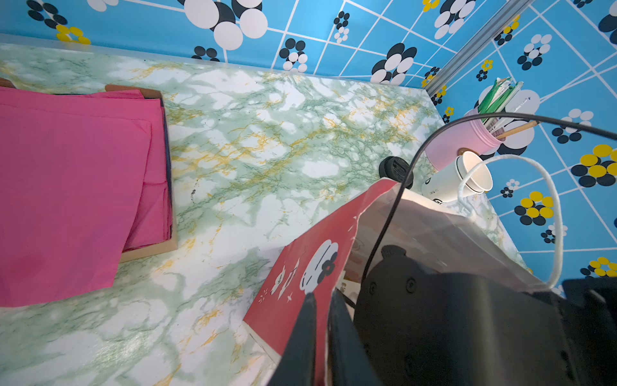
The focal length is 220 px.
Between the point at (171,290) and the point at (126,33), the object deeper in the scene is the point at (126,33).
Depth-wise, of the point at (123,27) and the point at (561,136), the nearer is the point at (123,27).
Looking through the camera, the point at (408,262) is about 10.8 centimetres away.
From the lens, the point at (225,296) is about 29.2 centimetres away.
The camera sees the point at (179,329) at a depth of 26.0 centimetres.
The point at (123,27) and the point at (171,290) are 41.4 centimetres apart.
